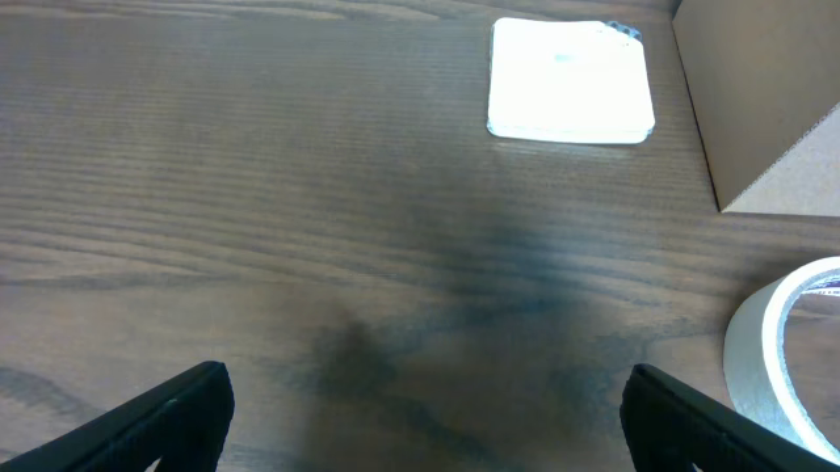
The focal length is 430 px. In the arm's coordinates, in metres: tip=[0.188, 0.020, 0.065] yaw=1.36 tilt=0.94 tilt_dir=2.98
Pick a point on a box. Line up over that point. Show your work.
Box: pixel (759, 45)
Spot straight below the gripper: (431, 417)
Error right in the picture ≈ 0.138 m
Error up in the picture ≈ 0.139 m
Picture right, in the arm's axes = (cos(yaw), sin(yaw)) = (cos(1.36), sin(1.36)) = (0.209, 0.978)
Picture up, in the arm's axes = (-sin(yaw), cos(yaw)) = (-0.978, 0.209)
Move = error right · picture right + error up · picture up = 0.138 · (0.209, 0.978) + 0.139 · (-0.978, 0.209) = (-0.107, 0.164) m
Goal = tip + move = (0.188, 0.020) + (-0.107, 0.164) = (0.081, 0.184) m
Distance to move = √((-0.107)² + 0.164²) = 0.196 m
Lined up already (within 0.02 m)? 0.196 ≥ 0.02, so no
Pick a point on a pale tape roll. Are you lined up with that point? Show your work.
Pale tape roll: pixel (759, 386)
Spot straight below the gripper: (431, 417)
Error right in the picture ≈ 0.112 m
Error up in the picture ≈ 0.009 m
Picture right, in the arm's axes = (cos(yaw), sin(yaw)) = (cos(1.36), sin(1.36)) = (0.209, 0.978)
Picture up, in the arm's axes = (-sin(yaw), cos(yaw)) = (-0.978, 0.209)
Move = error right · picture right + error up · picture up = 0.112 · (0.209, 0.978) + 0.009 · (-0.978, 0.209) = (0.015, 0.111) m
Goal = tip + move = (0.188, 0.020) + (0.015, 0.111) = (0.203, 0.131) m
Distance to move = √(0.015² + 0.111²) = 0.112 m
Lined up (within 0.02 m)? 0.112 ≥ 0.02, so no
